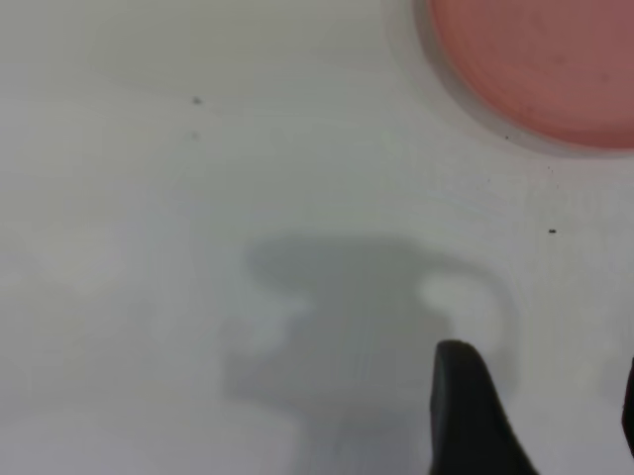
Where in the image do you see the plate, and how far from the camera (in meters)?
(542, 62), 0.345 meters

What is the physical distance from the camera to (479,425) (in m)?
0.094

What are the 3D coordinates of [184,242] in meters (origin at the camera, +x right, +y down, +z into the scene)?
(-0.081, -0.001, 0.355)

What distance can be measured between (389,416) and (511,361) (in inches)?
2.91

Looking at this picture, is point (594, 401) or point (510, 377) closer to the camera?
point (594, 401)

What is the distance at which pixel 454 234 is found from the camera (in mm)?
344

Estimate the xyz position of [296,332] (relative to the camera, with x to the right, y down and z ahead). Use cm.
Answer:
(-1.6, 5.0, 34.7)

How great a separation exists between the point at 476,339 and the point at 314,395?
9.6cm

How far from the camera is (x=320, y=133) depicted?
1.161 ft

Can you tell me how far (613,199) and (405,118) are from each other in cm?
12.4

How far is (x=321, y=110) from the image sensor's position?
35.5 cm

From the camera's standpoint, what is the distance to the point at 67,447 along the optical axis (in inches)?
13.86

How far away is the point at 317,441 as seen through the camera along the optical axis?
0.343 meters

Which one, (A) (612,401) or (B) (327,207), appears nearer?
(A) (612,401)

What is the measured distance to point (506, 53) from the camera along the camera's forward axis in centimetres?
34.7

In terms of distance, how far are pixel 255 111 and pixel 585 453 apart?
26.5cm

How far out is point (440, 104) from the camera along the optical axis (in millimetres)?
350
